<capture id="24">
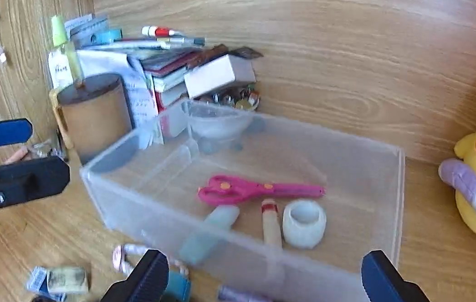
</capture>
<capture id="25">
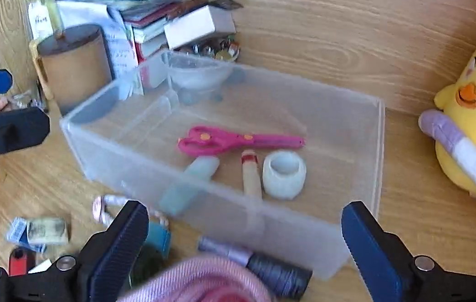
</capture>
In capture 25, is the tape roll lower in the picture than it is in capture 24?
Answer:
No.
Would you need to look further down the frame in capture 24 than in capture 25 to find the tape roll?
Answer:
Yes.
